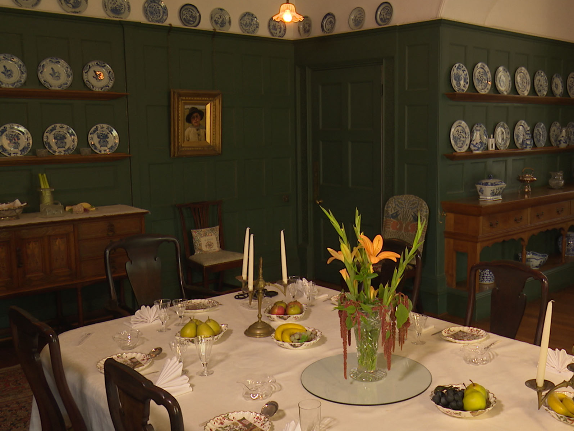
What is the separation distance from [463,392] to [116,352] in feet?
4.64

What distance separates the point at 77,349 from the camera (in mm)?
2596

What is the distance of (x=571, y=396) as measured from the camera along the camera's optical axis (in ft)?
6.47

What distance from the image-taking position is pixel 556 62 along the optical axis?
6.50 meters

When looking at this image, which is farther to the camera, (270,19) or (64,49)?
(270,19)

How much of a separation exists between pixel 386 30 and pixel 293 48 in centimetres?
123

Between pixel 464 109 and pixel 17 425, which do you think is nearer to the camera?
pixel 17 425

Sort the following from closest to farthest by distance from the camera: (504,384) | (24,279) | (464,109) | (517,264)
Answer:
(504,384) < (517,264) < (24,279) < (464,109)

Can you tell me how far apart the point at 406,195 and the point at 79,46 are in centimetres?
306

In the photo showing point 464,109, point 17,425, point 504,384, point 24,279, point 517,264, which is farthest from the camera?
point 464,109

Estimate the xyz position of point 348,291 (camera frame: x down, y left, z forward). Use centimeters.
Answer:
(32, -26, 255)

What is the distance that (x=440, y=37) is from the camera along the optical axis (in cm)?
508

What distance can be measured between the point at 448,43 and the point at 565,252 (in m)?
2.85

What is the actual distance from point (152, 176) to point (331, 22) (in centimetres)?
232

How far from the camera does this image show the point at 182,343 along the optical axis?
7.87 ft

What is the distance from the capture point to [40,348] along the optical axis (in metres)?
2.25

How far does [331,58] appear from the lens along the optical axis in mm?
5982

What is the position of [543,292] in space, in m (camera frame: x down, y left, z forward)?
(0.35, -1.15, 2.72)

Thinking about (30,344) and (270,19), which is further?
(270,19)

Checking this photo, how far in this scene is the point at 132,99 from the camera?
5300 millimetres

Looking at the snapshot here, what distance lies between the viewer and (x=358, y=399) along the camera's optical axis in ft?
6.68

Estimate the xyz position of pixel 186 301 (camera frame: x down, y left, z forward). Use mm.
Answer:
(448, 524, 3174)

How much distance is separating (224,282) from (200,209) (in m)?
0.73
